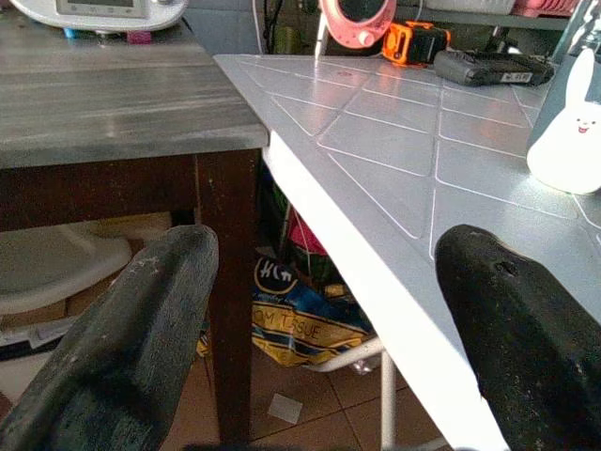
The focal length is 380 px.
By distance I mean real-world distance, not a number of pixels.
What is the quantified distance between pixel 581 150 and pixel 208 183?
312 millimetres

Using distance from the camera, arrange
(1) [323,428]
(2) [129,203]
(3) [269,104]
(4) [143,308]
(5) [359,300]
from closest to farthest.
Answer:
(4) [143,308], (5) [359,300], (2) [129,203], (3) [269,104], (1) [323,428]

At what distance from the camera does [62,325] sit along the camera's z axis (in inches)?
27.74

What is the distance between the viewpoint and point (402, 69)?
624 millimetres

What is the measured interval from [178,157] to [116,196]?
0.233ft

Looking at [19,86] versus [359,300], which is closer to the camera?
[359,300]

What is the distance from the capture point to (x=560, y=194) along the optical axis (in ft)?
0.978

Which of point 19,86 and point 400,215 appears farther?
point 19,86

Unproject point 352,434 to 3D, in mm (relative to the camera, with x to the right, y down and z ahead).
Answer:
(108, 470, 853)

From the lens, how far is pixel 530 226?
10.00 inches

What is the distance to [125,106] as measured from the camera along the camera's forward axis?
369 mm

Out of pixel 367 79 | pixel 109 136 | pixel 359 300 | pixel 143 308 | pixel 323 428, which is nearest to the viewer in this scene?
pixel 143 308

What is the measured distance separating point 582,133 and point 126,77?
17.88 inches

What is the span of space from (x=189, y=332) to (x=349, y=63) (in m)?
0.630

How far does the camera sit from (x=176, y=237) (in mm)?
86

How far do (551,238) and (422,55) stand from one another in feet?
1.587

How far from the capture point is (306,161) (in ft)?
1.007

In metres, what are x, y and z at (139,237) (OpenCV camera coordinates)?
(-0.371, 0.027, 0.855)

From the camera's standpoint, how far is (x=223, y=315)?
503 millimetres

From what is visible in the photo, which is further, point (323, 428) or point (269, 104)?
point (323, 428)

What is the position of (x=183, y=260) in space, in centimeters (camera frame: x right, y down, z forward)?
(-2.5, 0.7, 7.9)

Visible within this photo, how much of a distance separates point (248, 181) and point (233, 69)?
0.783ft

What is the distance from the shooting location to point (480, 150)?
1.177ft
